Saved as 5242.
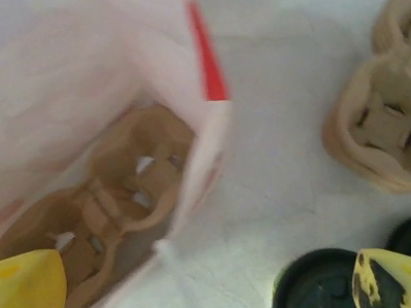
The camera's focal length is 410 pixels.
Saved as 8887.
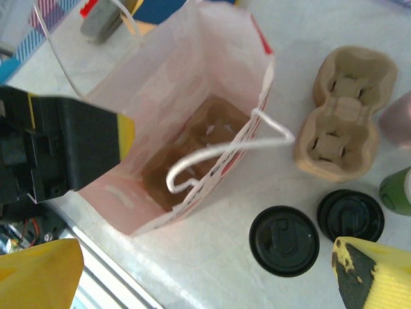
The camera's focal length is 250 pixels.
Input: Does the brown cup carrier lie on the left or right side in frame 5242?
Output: Left
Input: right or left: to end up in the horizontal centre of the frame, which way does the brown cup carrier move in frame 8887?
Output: Left
